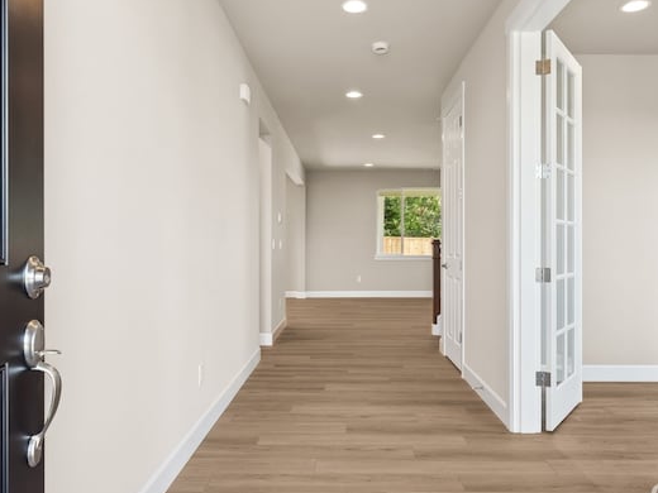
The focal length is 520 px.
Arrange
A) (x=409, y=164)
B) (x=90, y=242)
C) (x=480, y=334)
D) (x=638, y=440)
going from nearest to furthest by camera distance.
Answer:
(x=90, y=242)
(x=638, y=440)
(x=480, y=334)
(x=409, y=164)

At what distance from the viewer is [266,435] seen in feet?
9.07

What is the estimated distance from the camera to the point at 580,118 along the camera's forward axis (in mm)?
3170

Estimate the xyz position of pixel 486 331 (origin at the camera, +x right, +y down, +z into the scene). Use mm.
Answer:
(1027, 557, 3338)

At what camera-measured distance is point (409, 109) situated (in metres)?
5.43

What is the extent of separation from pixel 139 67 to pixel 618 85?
347cm

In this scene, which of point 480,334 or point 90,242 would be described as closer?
point 90,242

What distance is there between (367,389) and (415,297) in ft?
21.6

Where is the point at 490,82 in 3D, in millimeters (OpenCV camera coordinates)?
(1018, -1033, 3227)

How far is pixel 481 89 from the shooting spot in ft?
11.3

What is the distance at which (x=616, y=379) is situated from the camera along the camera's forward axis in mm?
3809

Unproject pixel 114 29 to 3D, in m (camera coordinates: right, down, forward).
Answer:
(-0.68, -0.69, 1.66)

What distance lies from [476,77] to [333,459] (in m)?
2.66

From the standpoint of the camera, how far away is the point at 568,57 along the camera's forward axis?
303 centimetres

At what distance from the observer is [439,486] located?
215 centimetres

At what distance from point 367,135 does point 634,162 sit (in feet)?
11.9

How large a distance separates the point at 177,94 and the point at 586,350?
3346mm

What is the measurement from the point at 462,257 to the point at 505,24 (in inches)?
69.1

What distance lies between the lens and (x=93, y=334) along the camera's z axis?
152 cm

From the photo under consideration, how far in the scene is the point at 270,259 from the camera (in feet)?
17.5

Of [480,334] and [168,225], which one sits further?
[480,334]

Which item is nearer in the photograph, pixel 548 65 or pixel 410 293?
pixel 548 65

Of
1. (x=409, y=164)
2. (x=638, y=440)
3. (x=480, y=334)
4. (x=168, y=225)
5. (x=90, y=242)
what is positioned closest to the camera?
(x=90, y=242)
